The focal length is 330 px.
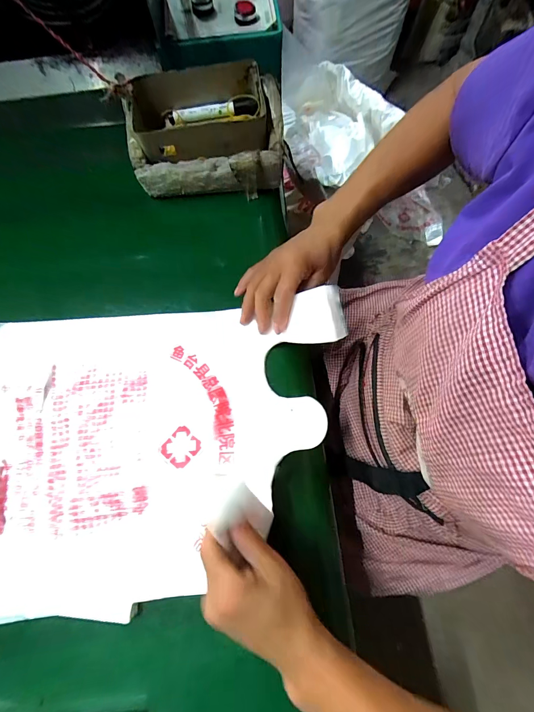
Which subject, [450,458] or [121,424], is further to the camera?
[121,424]

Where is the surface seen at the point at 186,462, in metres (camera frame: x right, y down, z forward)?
(-0.084, 0.112, 0.345)

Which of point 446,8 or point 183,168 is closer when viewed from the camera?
point 183,168

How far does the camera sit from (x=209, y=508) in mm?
336

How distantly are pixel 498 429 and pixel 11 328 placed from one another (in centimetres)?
48.3

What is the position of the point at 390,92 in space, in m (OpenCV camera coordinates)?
(0.531, -1.128, 1.380)

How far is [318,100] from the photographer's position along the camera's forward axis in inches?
30.36

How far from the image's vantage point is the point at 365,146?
2.292 ft

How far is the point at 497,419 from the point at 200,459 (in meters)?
0.267

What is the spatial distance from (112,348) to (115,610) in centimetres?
26.1

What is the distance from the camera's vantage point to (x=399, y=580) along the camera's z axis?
42.5cm

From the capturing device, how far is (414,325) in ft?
0.946

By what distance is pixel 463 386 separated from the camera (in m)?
0.225

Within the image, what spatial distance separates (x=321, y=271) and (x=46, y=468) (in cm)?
36.6

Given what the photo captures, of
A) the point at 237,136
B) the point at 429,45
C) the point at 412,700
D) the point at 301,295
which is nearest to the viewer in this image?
the point at 412,700

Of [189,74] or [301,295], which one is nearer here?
[301,295]

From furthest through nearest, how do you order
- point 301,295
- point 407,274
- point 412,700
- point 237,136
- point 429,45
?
point 429,45, point 407,274, point 237,136, point 301,295, point 412,700

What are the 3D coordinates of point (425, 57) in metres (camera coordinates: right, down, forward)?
(0.669, -1.261, 1.354)

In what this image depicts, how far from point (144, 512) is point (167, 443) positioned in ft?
0.234

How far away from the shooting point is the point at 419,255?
118.7 cm

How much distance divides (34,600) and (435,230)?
1355mm

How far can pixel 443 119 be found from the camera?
32.8 cm

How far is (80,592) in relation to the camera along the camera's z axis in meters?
0.317
